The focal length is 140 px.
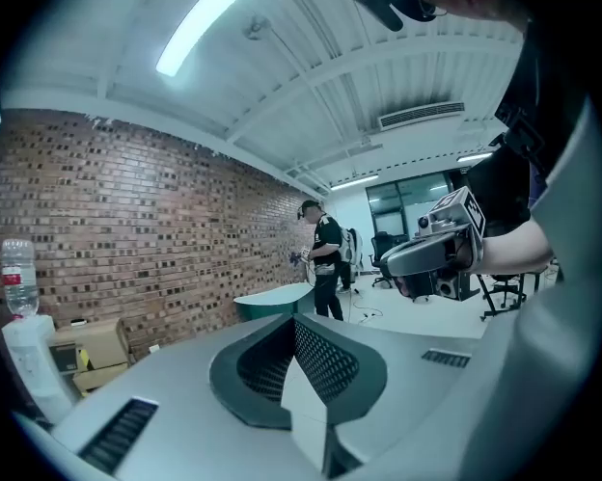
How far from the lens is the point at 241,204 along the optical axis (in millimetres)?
1737

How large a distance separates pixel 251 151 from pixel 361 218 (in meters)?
3.241

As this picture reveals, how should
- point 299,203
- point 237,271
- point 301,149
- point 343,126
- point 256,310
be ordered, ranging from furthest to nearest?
point 299,203, point 301,149, point 343,126, point 237,271, point 256,310

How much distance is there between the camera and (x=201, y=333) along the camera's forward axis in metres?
1.069

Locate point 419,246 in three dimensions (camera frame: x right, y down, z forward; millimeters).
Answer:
(123, 7, 130)

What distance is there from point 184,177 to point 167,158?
0.872ft

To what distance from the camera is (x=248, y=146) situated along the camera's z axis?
1.996m

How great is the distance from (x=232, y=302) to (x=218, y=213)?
992mm

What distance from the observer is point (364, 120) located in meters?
1.721

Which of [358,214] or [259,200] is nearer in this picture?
[259,200]

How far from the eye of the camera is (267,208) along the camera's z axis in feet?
7.084

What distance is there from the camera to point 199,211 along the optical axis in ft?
4.088

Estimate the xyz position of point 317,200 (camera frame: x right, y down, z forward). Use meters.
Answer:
(0.484, -1.150, 4.025)

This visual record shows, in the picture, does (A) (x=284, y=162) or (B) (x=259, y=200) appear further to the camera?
(A) (x=284, y=162)

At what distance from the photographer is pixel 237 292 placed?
152.0 cm

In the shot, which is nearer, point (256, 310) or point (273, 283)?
point (256, 310)

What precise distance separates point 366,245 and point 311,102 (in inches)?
139.40

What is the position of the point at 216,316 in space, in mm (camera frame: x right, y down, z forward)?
(-841, 783, 1247)

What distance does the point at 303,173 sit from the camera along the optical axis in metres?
2.726

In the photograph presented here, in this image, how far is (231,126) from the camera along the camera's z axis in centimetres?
152.5

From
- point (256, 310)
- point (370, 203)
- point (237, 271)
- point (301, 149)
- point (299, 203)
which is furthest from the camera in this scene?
point (370, 203)

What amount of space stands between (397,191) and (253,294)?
4.410m

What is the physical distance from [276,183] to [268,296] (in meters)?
1.867
